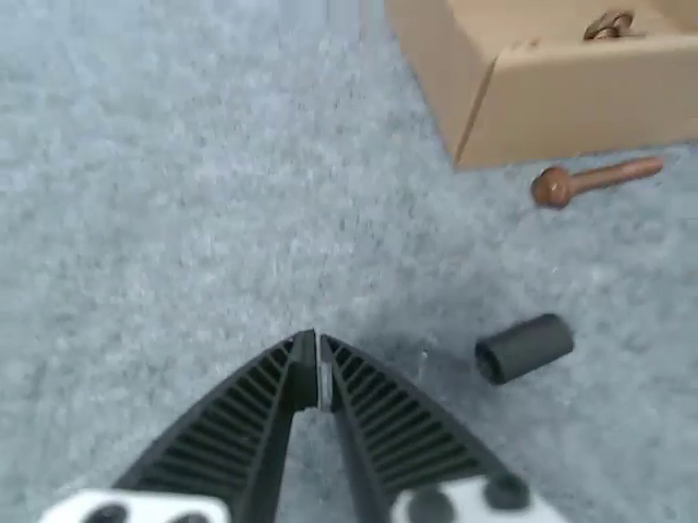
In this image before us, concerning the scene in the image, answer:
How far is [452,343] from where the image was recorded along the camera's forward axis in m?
0.205

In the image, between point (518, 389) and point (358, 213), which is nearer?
point (518, 389)

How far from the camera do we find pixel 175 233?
0.223 metres

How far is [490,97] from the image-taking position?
21.1cm

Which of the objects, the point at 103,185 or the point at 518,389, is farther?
the point at 103,185

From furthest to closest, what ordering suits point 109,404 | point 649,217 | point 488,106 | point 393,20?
1. point 393,20
2. point 649,217
3. point 488,106
4. point 109,404

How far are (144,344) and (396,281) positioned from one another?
4.24 inches

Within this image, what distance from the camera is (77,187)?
0.763 ft

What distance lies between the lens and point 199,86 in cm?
27.1

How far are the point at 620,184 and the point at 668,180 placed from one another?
0.028 meters

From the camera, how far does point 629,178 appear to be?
0.820ft

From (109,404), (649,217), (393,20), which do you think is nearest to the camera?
(109,404)

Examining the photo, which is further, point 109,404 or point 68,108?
point 68,108

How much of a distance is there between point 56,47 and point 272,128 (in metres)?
0.138

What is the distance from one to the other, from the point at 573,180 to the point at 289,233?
137 mm

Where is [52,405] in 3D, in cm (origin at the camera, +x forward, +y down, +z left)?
(18.4, 5.3, 10.9)

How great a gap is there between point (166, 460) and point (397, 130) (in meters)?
0.219

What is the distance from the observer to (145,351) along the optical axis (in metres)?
0.196

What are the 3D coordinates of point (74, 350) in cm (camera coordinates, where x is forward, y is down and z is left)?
(19.5, 3.5, 10.7)

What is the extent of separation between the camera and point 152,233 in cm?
22.3

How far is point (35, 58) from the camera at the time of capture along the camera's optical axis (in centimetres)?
27.5

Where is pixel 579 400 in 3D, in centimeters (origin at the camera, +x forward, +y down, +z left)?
(19.7, 5.5, -9.3)

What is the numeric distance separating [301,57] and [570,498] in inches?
10.11
